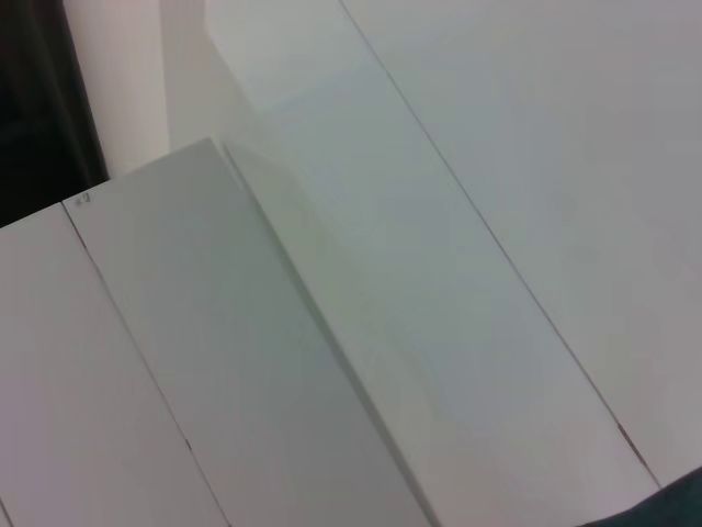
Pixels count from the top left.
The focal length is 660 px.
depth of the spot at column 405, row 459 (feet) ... 4
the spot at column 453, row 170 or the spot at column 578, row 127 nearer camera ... spot at column 578, row 127
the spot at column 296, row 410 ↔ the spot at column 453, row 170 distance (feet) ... 3
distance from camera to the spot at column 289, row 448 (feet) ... 5
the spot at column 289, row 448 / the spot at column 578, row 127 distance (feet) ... 3
